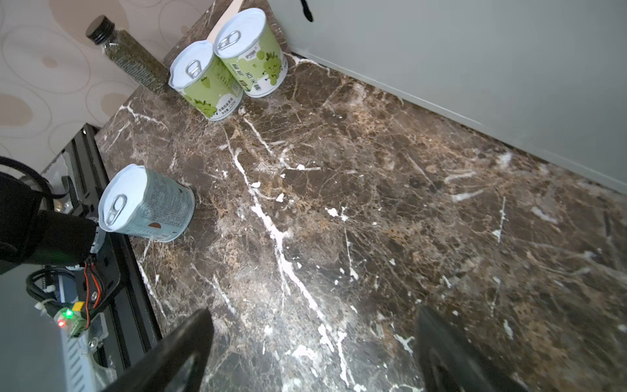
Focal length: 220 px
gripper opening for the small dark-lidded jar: 5.0 centimetres
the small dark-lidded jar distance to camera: 35.6 centimetres
